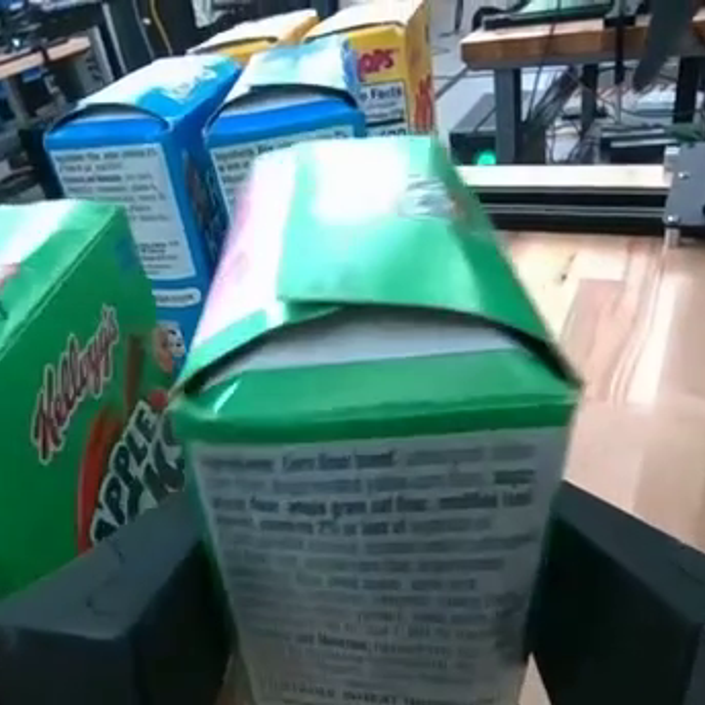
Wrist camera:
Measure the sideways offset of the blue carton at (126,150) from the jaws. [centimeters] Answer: 6.4 cm left.
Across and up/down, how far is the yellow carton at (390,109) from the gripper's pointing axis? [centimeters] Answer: 1.8 cm right and 6.5 cm up.
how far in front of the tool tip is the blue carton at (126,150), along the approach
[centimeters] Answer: 9.5 cm.
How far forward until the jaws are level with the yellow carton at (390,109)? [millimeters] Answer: 196 mm.
